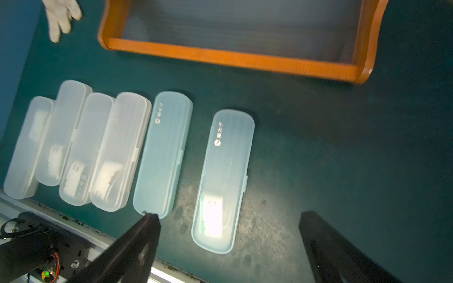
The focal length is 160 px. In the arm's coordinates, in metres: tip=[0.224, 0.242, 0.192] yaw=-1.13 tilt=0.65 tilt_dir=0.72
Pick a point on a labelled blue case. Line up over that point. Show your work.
Labelled blue case: pixel (162, 154)
Spot straight below the gripper: (248, 185)
Gap right in the picture: about -0.153 m
Gap up in the picture: about 0.048 m
Picture right, in the arm's axes = (cos(yaw), sin(yaw)) = (cos(-1.13), sin(-1.13)) = (0.427, -0.904)
Picture up, in the arm's axes = (-sin(yaw), cos(yaw)) = (0.904, 0.427)
Move = gap right * picture right + gap up * picture up = -0.153 * (0.427, -0.904) + 0.048 * (0.904, 0.427) = (-0.022, 0.159) m
Goal = tip + move = (0.224, 0.242) + (-0.022, 0.159) = (0.202, 0.401) m
Distance to move = sqrt((-0.022)^2 + 0.159^2) = 0.161 m
Lined up to begin with (within 0.02 m)? 0.161 >= 0.02, so no
